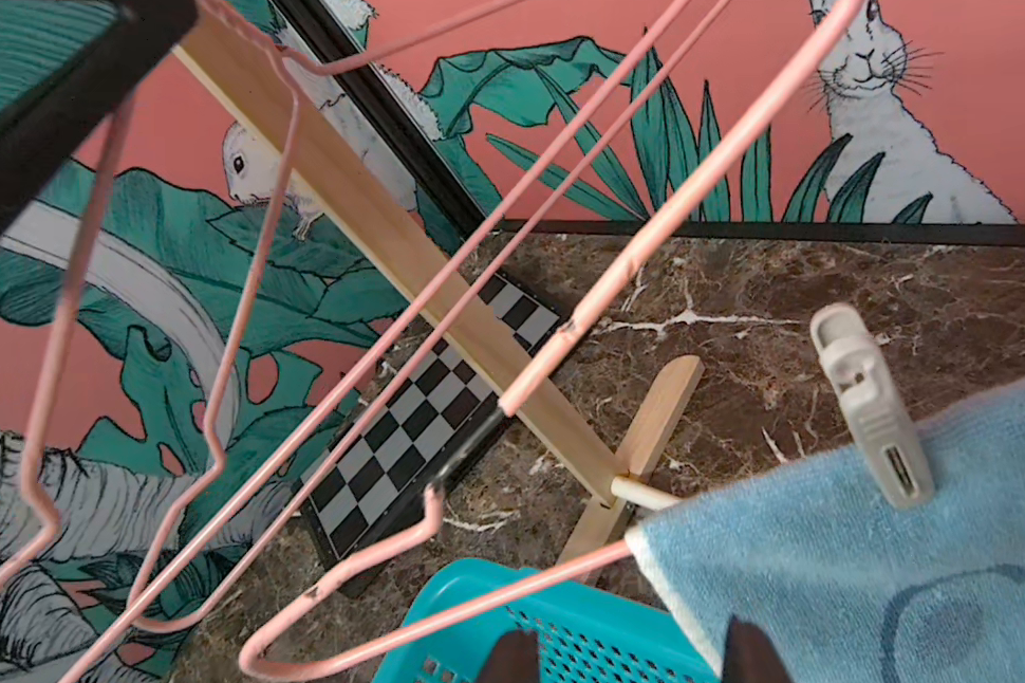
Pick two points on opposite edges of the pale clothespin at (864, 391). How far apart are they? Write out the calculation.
Real span ≈ 5.4 cm
Edge pixels: (826, 306), (916, 506)
Apparent span = sqrt((916 - 826)^2 + (506 - 306)^2) = 219 px
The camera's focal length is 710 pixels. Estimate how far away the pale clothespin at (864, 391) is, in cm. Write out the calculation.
Distance from the camera = focal length * real span / apparent span = 710 * 5.4 / 219 = 17.5 cm
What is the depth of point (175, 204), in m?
0.654
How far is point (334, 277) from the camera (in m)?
0.778
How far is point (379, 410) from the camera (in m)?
0.661
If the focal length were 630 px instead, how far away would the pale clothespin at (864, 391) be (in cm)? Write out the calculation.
Distance from the camera = focal length * real span / apparent span = 630 * 5.4 / 219 = 15.5 cm
